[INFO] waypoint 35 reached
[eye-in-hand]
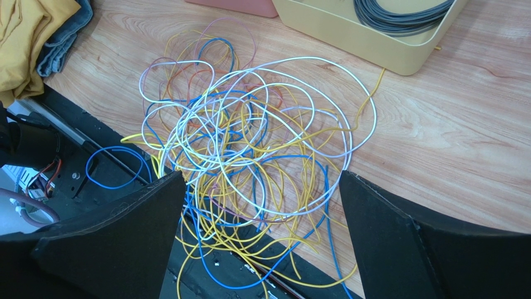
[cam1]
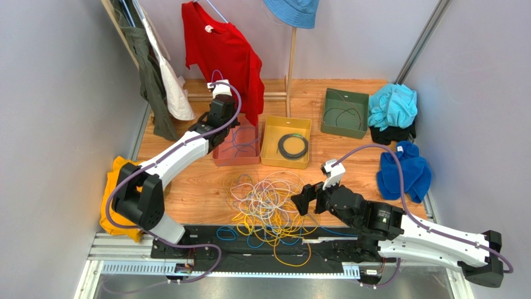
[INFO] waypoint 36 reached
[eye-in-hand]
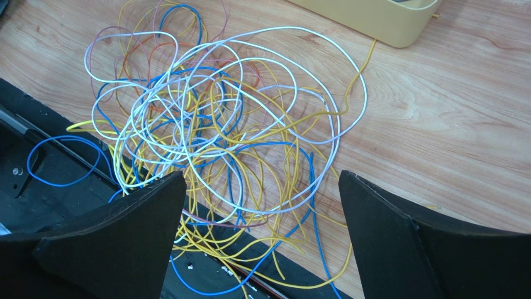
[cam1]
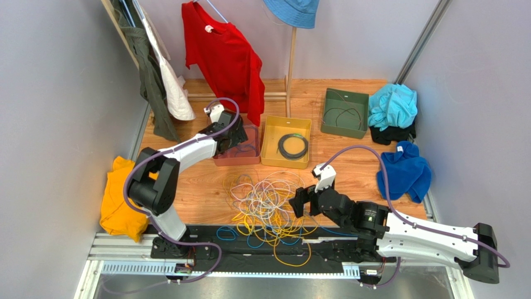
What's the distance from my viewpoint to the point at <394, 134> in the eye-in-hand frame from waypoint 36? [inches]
approximately 9.3in
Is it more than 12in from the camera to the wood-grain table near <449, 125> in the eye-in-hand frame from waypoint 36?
no
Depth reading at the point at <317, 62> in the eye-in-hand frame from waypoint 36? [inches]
approximately 10.4in
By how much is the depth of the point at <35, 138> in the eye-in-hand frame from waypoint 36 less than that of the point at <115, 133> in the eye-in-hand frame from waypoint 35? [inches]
2.4in
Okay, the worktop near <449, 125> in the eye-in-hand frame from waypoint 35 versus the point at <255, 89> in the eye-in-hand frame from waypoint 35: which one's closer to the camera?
the worktop near <449, 125> in the eye-in-hand frame from waypoint 35
